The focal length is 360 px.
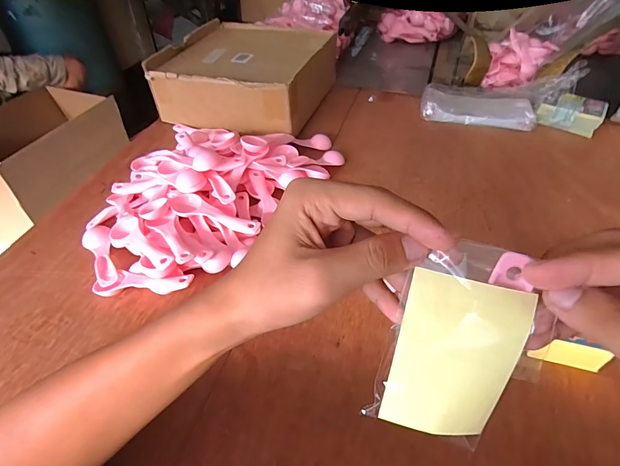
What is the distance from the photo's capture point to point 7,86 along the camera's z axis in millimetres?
2037

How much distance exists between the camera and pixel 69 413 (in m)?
0.208

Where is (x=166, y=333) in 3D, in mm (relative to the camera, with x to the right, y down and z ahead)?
(-80, 55, 201)

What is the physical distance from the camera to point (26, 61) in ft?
6.971

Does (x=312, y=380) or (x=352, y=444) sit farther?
(x=312, y=380)

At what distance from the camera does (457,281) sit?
0.184m

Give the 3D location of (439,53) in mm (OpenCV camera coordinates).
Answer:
(349, -482, 975)

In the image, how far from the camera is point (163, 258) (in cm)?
37.4

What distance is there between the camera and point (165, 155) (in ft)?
1.615

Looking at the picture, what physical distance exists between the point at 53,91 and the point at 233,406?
7.838ft

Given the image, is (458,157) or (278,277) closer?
(278,277)

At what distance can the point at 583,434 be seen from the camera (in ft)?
0.992

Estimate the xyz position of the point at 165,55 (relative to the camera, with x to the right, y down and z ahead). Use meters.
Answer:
(-0.265, -0.324, 0.663)

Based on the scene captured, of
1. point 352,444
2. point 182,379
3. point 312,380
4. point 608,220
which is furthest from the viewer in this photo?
point 608,220

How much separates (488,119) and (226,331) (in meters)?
0.624

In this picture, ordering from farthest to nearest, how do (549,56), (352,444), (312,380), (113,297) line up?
(549,56), (113,297), (312,380), (352,444)

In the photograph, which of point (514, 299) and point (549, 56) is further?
point (549, 56)

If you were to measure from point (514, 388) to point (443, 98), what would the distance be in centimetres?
52.5

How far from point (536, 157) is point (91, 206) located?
67.9 centimetres

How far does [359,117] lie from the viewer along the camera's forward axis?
26.92 inches

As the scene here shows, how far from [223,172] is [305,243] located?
0.341m

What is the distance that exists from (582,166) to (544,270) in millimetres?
525

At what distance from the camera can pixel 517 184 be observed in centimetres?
53.3
